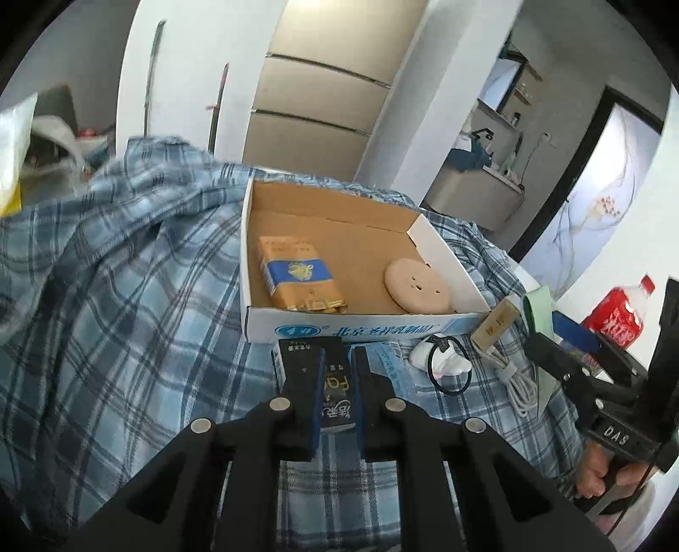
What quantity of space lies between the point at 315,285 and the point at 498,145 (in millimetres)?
2214

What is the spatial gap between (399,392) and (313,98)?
1065mm

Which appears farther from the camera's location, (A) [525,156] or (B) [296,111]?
(A) [525,156]

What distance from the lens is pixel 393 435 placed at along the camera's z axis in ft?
0.222

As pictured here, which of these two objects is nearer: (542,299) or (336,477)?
(336,477)

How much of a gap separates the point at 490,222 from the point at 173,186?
1926mm

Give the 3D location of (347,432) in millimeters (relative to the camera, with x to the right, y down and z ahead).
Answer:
(5, 97, 154)

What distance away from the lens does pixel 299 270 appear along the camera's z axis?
0.700ft

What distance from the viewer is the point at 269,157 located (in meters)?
0.985

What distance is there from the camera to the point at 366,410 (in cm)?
7.8

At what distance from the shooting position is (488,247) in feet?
1.255

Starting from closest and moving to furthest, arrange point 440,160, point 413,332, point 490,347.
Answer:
point 413,332, point 490,347, point 440,160

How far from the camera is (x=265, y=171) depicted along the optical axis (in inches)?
14.71

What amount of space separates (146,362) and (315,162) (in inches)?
43.24

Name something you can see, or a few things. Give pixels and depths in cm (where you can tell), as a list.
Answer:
- beige plug block [497, 325]: 21.4 cm
- black hair tie [441, 361]
- plaid cloth [127, 297]: 15.8 cm
- yellow-and-blue pack [297, 276]: 20.7 cm
- red bottle [620, 314]
- open cardboard box [365, 325]: 18.5 cm

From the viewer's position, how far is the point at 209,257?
21.3cm

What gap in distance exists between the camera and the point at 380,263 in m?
0.296

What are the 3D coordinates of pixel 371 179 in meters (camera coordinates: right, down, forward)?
(0.199, -0.654, 1.500)
